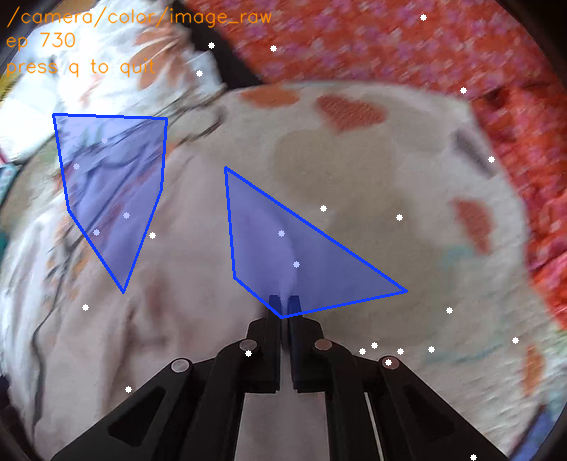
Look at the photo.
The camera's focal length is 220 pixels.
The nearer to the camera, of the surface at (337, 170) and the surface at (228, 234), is the surface at (228, 234).
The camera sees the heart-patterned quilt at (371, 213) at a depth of one hundred fifty-four millimetres.
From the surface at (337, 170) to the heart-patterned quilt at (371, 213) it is forty-eight millimetres.
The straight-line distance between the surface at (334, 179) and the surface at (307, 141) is fifty-four millimetres.
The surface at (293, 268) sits one hundred thirty-seven millimetres from the camera.
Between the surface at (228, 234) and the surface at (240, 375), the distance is ninety-seven millimetres.
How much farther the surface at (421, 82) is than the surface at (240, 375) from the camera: one hundred eighty millimetres.
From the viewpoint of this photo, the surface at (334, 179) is one hundred seventy millimetres away.
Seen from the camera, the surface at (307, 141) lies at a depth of one hundred ninety-three millimetres.
